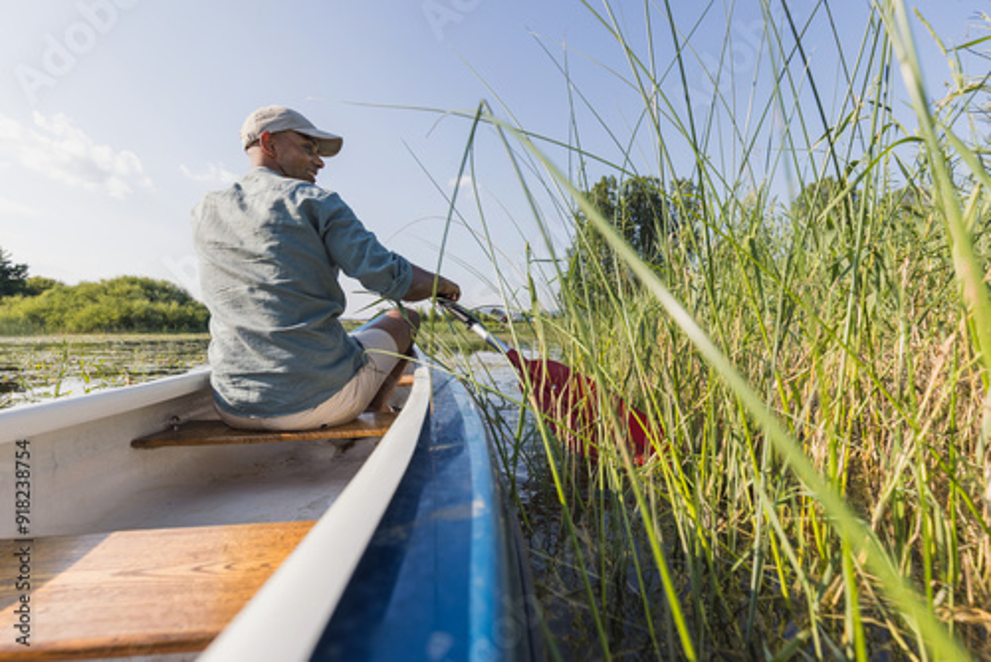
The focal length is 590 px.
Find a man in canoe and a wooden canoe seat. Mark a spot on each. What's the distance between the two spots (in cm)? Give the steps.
Man in canoe: at (296, 288), depth ≈ 146.1 cm
Wooden canoe seat: at (262, 437), depth ≈ 141.1 cm
Offset in the image plane ≈ 36.7 cm
Depth offset = 146.1 − 141.1 = 5.0 cm
Straight-line distance = √(offset in the image plane² + depth offset²) = √(36.7² + 5.0²) = 37.0 cm
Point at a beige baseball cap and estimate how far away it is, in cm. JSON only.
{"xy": [288, 123], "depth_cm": 163.4}
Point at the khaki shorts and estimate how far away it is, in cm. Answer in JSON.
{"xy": [343, 397], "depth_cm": 156.0}
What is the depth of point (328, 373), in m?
1.510
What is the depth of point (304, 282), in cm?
146.7
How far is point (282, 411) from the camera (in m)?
1.477
